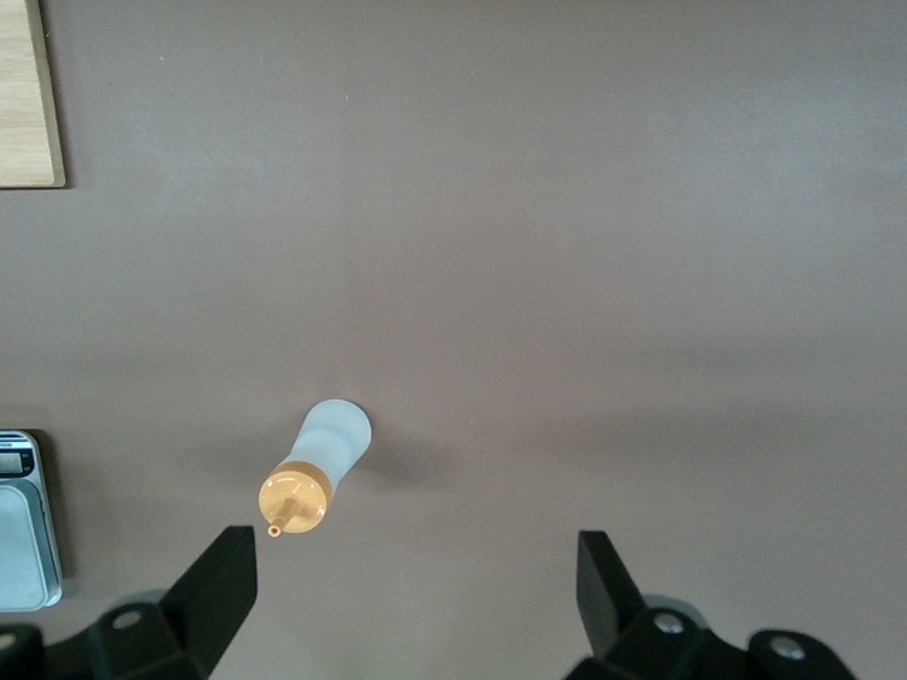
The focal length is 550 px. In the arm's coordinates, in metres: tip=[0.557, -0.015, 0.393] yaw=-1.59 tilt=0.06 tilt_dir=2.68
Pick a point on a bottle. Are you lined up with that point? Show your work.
Bottle: at (298, 492)
Going straight down, the gripper lands at: (452, 333)
Offset right in the picture ≈ -0.115 m
Offset up in the picture ≈ -0.095 m
Picture right, in the arm's axes = (cos(yaw), sin(yaw)) = (cos(-1.59), sin(-1.59)) = (-0.019, -1.000)
Picture up, in the arm's axes = (-sin(yaw), cos(yaw)) = (1.000, -0.019)
Move = offset right × picture right + offset up × picture up = -0.115 × (-0.019, -1.000) + (-0.095) × (1.000, -0.019) = (-0.093, 0.117) m
New position = tip + move = (0.557, -0.015) + (-0.093, 0.117) = (0.464, 0.102) m
Length of the move = √((-0.093)² + 0.117²) = 0.149 m
Lined up (within 0.02 m)? 0.149 ≥ 0.02, so no
